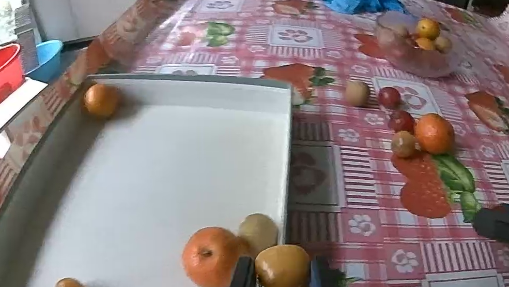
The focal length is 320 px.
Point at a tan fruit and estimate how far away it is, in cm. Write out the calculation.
Pixel: (258, 228)
Edge pixels: (247, 241), (272, 221)
Apparent span = sqrt((272 - 247)**2 + (241 - 221)**2) = 32 px
Actual span ~ 2.0 cm
Distance = focal length * actual span / apparent span = 320 * 2.0 / 32 = 20.0 cm
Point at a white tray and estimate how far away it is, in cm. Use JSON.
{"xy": [105, 202], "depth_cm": 21.9}
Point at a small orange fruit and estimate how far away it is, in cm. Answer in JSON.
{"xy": [433, 132], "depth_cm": 25.9}
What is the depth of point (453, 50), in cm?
35.9
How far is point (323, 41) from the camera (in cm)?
40.3
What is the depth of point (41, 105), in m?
0.237
